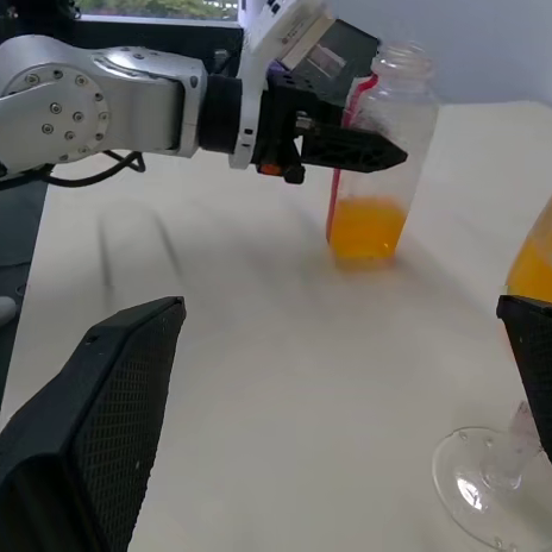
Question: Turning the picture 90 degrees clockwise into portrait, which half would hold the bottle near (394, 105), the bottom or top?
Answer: Bottom

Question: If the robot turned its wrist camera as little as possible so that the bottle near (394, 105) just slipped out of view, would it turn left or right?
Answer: Left

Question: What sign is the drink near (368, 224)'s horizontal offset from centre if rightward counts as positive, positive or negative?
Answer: Positive

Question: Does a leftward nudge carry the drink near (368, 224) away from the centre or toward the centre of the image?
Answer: Toward the centre

